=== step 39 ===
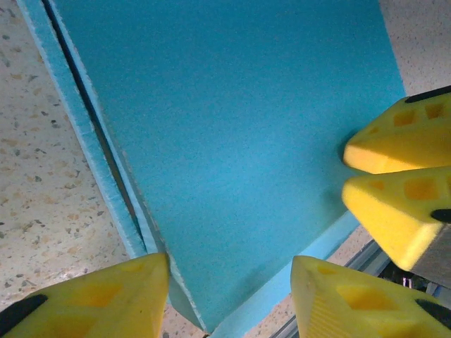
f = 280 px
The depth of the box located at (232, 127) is 10.8 cm.
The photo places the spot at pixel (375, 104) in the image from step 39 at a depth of 16.4 cm.
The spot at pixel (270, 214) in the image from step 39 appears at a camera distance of 11.3 cm.
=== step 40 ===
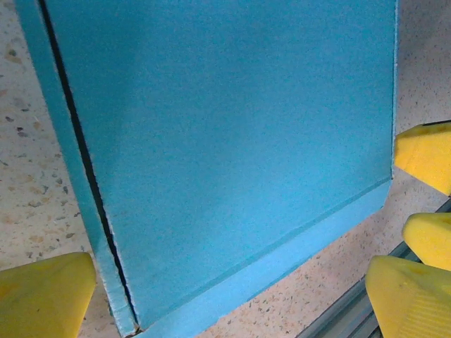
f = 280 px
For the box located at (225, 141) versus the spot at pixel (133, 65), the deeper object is the box located at (225, 141).
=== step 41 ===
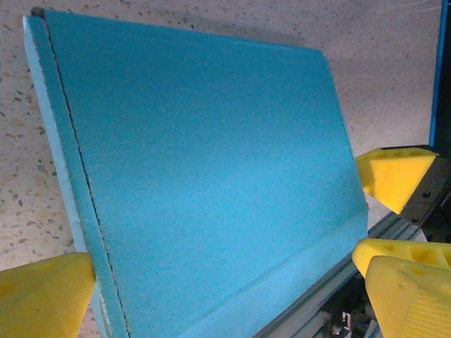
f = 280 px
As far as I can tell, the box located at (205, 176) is 12.5 cm from the camera.
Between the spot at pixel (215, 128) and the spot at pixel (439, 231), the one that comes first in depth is the spot at pixel (215, 128).
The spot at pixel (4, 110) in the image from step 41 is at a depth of 11.9 cm.
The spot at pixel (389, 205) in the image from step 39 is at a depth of 10.2 cm.
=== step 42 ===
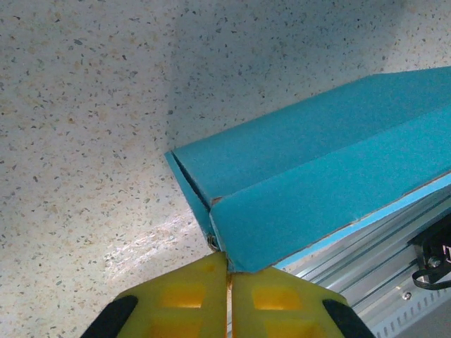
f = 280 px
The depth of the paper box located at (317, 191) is 9.9 cm.
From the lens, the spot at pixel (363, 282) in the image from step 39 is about 7.0 cm away.
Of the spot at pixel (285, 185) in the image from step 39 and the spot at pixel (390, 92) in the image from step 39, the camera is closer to the spot at pixel (285, 185) in the image from step 39.
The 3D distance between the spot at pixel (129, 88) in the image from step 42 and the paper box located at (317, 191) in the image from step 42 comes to 15.3 cm.
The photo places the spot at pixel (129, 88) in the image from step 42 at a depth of 19.4 cm.
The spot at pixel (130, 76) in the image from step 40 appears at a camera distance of 8.9 cm.
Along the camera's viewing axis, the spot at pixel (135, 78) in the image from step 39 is 8.8 cm out.
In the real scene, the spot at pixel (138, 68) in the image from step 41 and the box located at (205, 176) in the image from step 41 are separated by 5.4 cm, point to point.
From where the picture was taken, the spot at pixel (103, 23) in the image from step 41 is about 10.7 cm away.
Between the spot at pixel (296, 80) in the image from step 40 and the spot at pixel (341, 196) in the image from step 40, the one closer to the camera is the spot at pixel (296, 80) in the image from step 40.
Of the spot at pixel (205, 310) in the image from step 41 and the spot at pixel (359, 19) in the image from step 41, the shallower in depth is the spot at pixel (205, 310) in the image from step 41.
